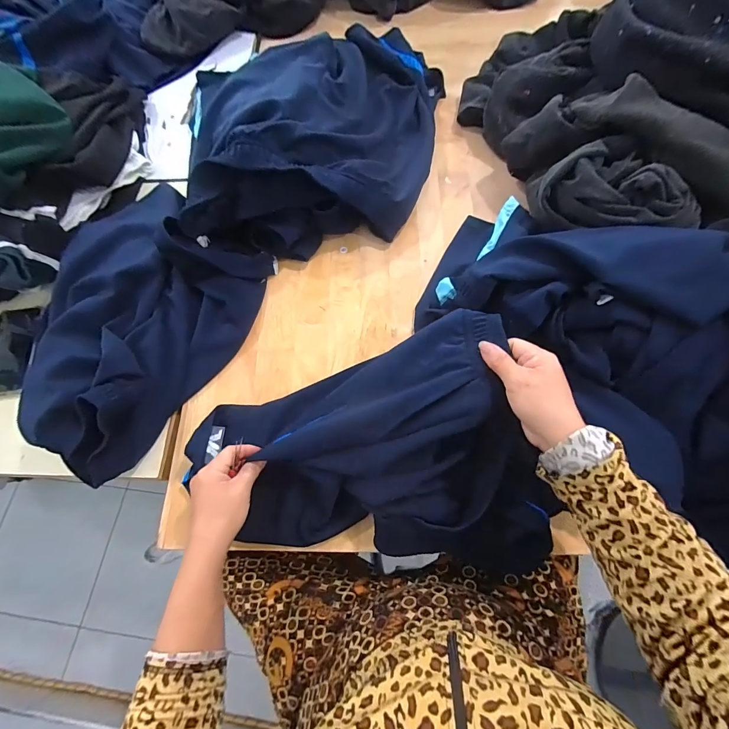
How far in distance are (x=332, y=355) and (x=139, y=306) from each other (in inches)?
11.08

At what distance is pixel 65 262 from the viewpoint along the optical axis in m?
0.51

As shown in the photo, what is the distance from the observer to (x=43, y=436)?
0.41m

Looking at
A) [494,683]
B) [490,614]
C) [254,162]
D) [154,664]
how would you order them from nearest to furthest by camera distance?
1. [494,683]
2. [154,664]
3. [490,614]
4. [254,162]

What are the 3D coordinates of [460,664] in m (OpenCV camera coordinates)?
(0.069, 0.215, 0.247)

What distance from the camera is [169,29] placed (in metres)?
0.75

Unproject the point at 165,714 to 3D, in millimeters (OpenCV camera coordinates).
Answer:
(-167, 293, 288)

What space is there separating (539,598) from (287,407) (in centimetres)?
38.8

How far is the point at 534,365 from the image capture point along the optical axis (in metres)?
0.33

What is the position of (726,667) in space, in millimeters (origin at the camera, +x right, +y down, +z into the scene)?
(240, 200, 228)

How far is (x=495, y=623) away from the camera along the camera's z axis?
36.1 cm

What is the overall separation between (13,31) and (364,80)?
698 millimetres

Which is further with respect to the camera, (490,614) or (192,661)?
(490,614)

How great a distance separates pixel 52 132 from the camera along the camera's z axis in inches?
22.14

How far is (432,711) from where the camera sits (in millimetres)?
225

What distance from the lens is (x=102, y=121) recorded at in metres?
0.63

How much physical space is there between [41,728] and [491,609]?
1391 mm

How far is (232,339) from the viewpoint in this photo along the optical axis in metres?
0.52

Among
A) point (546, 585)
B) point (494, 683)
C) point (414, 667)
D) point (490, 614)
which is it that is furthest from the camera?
point (546, 585)

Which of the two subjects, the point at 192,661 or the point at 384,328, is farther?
the point at 384,328

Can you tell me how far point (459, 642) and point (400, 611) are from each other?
12.0cm

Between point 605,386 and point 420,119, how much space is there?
569 mm

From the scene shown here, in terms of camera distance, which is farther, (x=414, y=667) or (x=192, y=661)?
(x=192, y=661)
